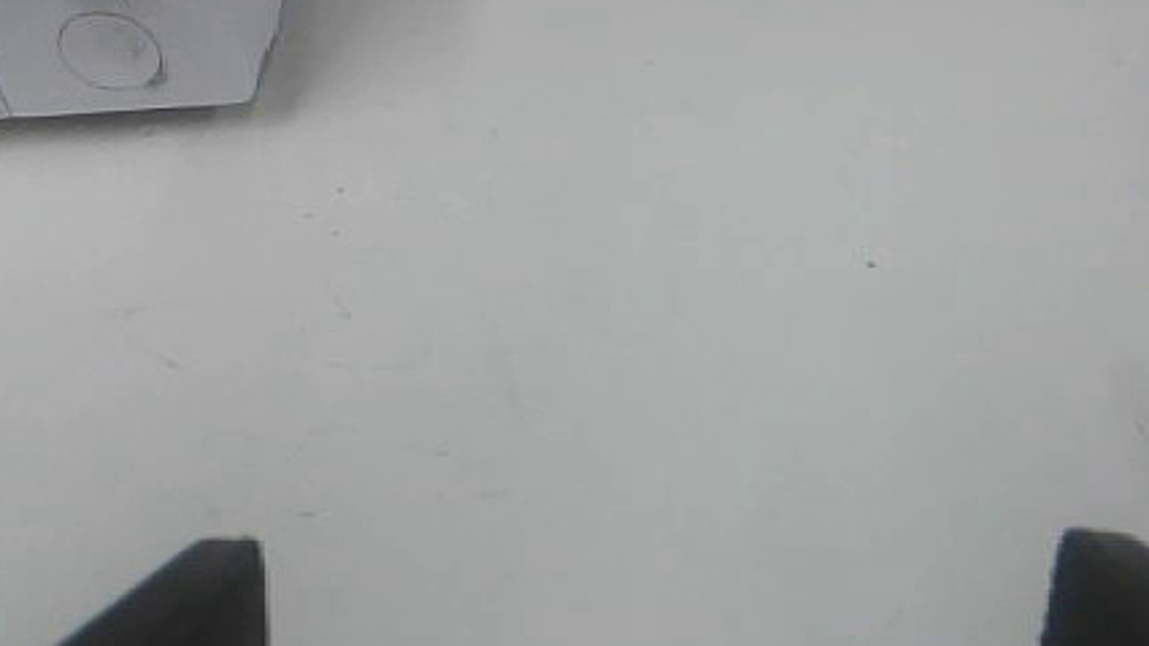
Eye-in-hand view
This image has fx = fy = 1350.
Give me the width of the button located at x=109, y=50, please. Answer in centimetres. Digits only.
3.6
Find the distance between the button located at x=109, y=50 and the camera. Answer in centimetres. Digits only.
49.9
